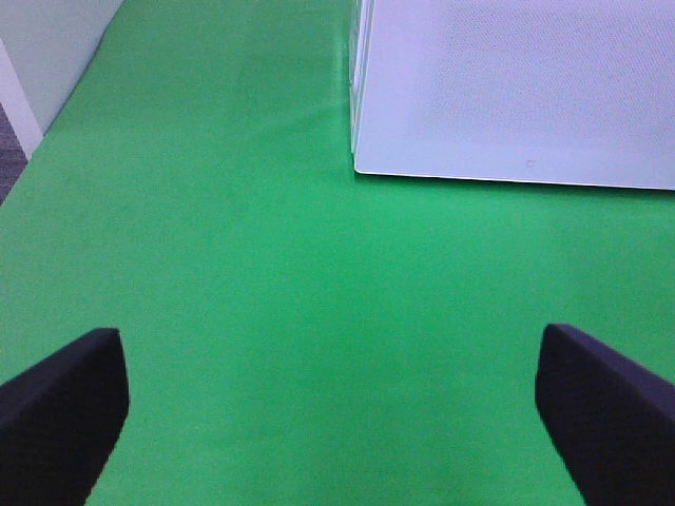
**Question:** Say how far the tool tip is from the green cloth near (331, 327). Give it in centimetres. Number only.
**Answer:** 29.9

